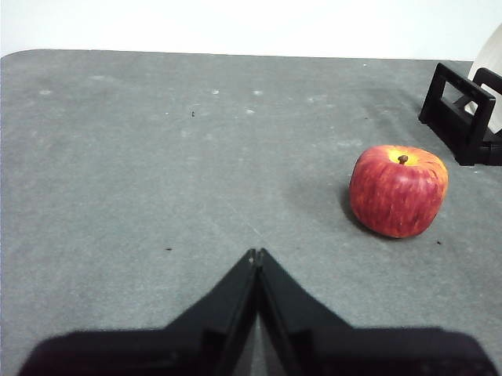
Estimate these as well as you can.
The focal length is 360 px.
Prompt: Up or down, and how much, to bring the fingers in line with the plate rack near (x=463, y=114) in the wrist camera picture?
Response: up: 0.7 centimetres

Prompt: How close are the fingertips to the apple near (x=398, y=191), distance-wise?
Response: 16.7 centimetres

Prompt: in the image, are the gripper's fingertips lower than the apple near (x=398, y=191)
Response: yes

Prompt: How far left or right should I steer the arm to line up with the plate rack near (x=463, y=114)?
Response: right: 23.8 centimetres

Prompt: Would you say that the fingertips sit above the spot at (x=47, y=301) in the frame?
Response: yes

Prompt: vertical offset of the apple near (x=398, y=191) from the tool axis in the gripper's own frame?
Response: down: 2.2 centimetres

